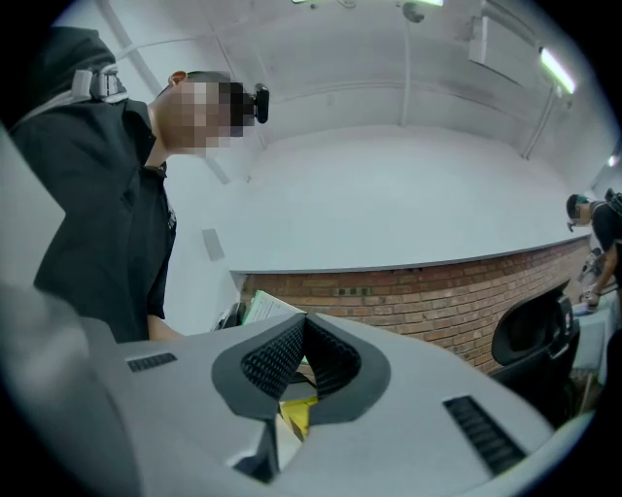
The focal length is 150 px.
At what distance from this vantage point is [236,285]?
1.021 m

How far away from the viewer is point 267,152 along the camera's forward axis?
5.282 feet

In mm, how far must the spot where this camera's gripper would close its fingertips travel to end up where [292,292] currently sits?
884

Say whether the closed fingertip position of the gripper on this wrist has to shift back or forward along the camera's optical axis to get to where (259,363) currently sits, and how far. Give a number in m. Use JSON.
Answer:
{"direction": "back", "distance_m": 0.044}

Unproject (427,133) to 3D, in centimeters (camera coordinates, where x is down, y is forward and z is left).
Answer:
(-133.5, 121.3, -140.2)

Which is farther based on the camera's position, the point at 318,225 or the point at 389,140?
the point at 389,140

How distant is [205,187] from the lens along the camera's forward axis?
91.6 cm

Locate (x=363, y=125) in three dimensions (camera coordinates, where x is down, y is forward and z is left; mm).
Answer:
(-1480, 1461, -670)

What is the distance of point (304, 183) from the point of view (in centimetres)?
116.9

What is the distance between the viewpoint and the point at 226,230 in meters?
1.103

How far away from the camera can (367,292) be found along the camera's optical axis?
0.829 metres

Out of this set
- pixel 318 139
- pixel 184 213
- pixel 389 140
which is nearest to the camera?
pixel 184 213

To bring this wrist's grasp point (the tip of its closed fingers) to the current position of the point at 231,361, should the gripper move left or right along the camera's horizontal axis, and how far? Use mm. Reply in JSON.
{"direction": "left", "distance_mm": 28}

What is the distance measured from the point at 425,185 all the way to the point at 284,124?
1724mm

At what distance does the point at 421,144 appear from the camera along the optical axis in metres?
1.139

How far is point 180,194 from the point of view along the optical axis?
728 millimetres

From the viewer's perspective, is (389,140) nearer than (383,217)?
No

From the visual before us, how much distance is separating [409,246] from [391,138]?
1.305 metres

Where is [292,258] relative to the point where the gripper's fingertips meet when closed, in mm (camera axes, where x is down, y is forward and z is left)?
(32, 781, 102)

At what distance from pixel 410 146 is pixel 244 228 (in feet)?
5.806

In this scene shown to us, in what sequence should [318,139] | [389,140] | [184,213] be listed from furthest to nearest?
1. [318,139]
2. [389,140]
3. [184,213]

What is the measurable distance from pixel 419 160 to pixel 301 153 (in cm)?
115.9

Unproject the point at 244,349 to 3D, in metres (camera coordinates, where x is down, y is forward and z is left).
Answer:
(0.052, 0.060, 0.033)

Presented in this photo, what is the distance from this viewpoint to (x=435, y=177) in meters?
0.919

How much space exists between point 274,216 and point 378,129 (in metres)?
1.618

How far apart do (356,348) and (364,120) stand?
2.155m

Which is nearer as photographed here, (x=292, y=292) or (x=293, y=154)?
(x=292, y=292)
